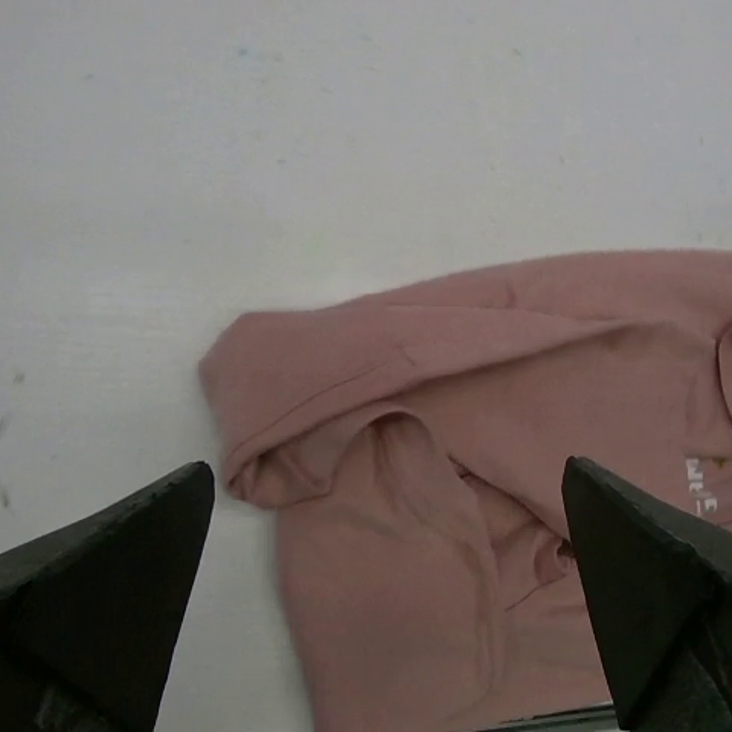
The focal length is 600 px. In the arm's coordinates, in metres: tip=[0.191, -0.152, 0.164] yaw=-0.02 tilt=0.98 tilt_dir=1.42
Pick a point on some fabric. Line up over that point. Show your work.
Fabric: pixel (406, 423)
Spot straight below the gripper: (342, 457)
Gap right in the picture ≈ 0.032 m
Gap up in the picture ≈ 0.018 m
Picture right, in the arm's axes = (cos(yaw), sin(yaw)) = (cos(-0.02), sin(-0.02)) = (1.000, -0.020)
Picture up, in the arm's axes = (-sin(yaw), cos(yaw)) = (0.020, 1.000)
Move = gap right × picture right + gap up × picture up = 0.032 × (1.000, -0.020) + 0.018 × (0.020, 1.000) = (0.032, 0.017) m
Goal = tip + move = (0.191, -0.152) + (0.032, 0.017) = (0.223, -0.135) m
Distance to move = √(0.032² + 0.017²) = 0.036 m
Already lined up (within 0.02 m)? 0.036 ≥ 0.02, so no
